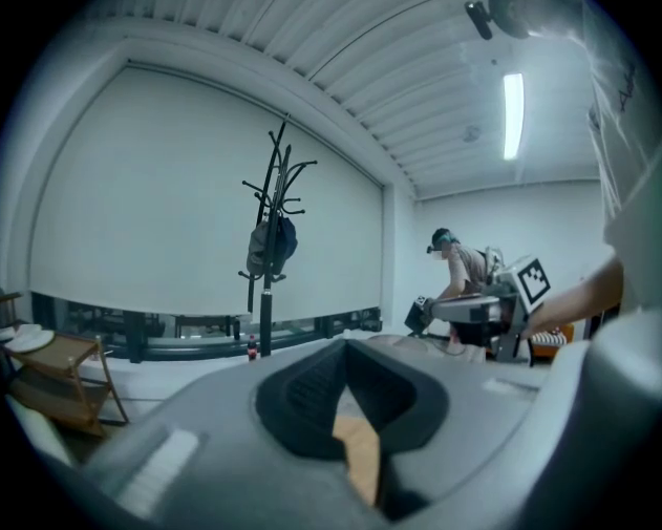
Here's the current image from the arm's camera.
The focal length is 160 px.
<question>What's the distance from my viewpoint to the surface at (428,228)?</question>
<answer>Approximately 2.65 meters.</answer>
<question>What's the distance from my viewpoint to the surface at (407,150)?</question>
<answer>Approximately 1.80 meters.</answer>
<question>What's the distance from my viewpoint to the surface at (256,166)?</question>
<answer>Approximately 1.06 meters.</answer>
<question>What's the distance from my viewpoint to the surface at (387,229)?</question>
<answer>Approximately 2.20 meters.</answer>
